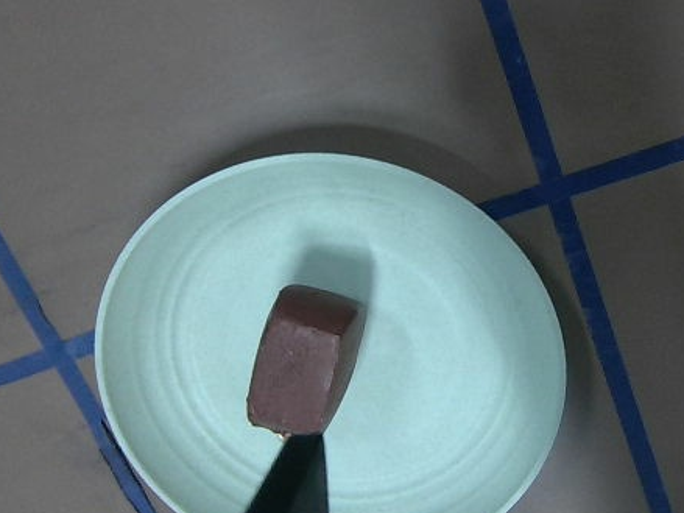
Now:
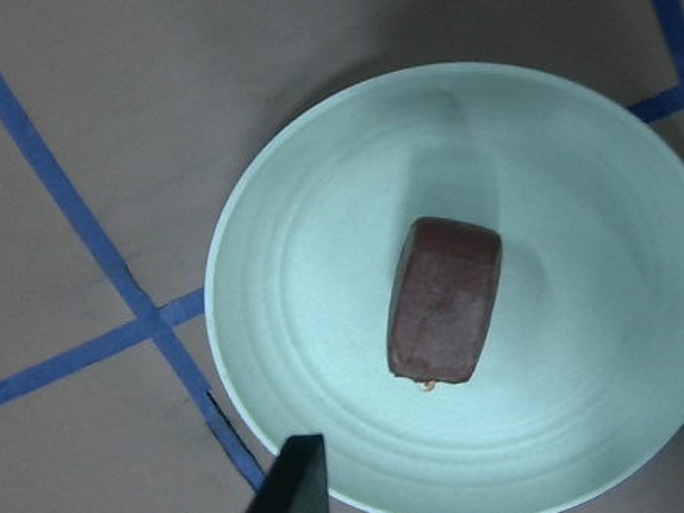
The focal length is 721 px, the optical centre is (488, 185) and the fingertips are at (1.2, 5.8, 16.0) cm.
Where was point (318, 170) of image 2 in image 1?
[210, 233]
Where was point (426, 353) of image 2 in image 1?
[279, 407]
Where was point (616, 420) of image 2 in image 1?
[471, 483]
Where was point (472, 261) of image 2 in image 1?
[324, 329]
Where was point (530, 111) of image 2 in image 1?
[401, 197]
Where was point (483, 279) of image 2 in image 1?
[333, 346]
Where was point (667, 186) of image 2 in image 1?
[517, 275]
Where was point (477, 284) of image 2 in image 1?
[327, 350]
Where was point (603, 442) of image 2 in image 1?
[458, 502]
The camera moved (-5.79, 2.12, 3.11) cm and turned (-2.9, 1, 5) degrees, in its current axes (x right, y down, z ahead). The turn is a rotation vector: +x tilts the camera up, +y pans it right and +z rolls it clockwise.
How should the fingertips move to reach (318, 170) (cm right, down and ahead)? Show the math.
In image 1: (210, 233)
Lens distortion: small
Corrected for the turn = (210, 233) rotated by (2.9, -1, -5) degrees = (200, 221)
Parallax in x = 200 − 318 = -118 px
Pixels from centre = 200 − 488 = -288 px
Depth = (focal length × move right − pixels from centre × move ahead) ÷ parallax = (721 × (-5.79) − (-288) × 3.11) ÷ (-118) = (-4174.59 − (-895.68)) ÷ (-118) = -3278.91 ÷ (-118) = 27.8 cm
Right of the camera = (x − centre x) × depth ÷ focal length = (318 − 488) × 27.8 ÷ 721 = -6.6 cm
Down from the camera = (y − centre y) × depth ÷ focal length = (170 − 185) × 27.8 ÷ 721 = -0.6 cm
Offset = (right, down, depth) − fingertips = (-6.6, -0.6, 27.8) − (1.2, 5.8, 16.0) = (-7.8, -6.4, 11.8) cm
Would the fingertips close on that exact spot? no
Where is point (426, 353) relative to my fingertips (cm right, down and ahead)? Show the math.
In image 1: (279, 407)
Lens distortion: small
Corrected for the turn = (279, 407) rotated by (2.9, -1, -5) degrees = (287, 386)
Parallax in x = 287 − 426 = -139 px
Pixels from centre = 287 − 488 = -201 px
Depth = (focal length × move right − pixels from centre × move ahead) ÷ parallax = (721 × (-5.79) − (-201) × 3.11) ÷ (-139) = (-4174.59 − (-625.11)) ÷ (-139) = -3549.48 ÷ (-139) = 25.5 cm
Right of the camera = (x − centre x) × depth ÷ focal length = (426 − 488) × 25.5 ÷ 721 = -2.2 cm
Down from the camera = (y − centre y) × depth ÷ focal length = (353 − 185) × 25.5 ÷ 721 = 5.9 cm
Offset = (right, down, depth) − fingertips = (-2.2, 5.9, 25.5) − (1.2, 5.8, 16.0) = (-3.4, 0.1, 9.5) cm
Would the fingertips close on that exact spot? no
